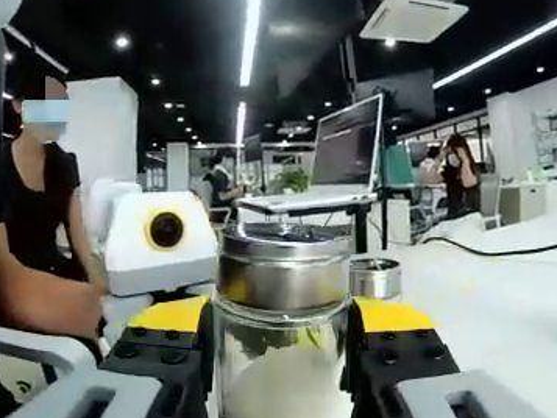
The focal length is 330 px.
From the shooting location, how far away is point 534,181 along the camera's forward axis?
9.410ft

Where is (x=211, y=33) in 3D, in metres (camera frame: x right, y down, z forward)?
(-0.851, -2.155, 3.643)

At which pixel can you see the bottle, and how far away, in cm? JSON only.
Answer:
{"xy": [281, 364], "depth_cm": 9.5}

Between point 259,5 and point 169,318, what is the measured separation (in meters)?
3.131

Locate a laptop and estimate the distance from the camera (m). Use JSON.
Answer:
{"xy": [347, 153], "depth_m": 0.861}

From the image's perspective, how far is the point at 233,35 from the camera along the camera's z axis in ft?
12.179

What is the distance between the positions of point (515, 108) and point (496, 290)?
19.041 ft

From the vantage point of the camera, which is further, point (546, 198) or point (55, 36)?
point (55, 36)

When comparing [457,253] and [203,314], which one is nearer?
[203,314]

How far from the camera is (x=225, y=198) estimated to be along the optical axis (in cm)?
381.9

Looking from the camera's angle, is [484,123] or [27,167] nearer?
[27,167]

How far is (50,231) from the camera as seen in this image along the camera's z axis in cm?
86.4

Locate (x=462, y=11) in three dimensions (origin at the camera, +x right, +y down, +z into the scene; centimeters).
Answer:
(184.6, -186.4, 246.5)

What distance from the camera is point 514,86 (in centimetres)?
453.7

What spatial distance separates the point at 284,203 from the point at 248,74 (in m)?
4.549

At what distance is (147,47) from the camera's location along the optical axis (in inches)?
152.80

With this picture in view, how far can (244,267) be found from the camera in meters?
0.097

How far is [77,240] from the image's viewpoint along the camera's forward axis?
896 mm

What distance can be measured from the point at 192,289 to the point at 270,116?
19.085ft
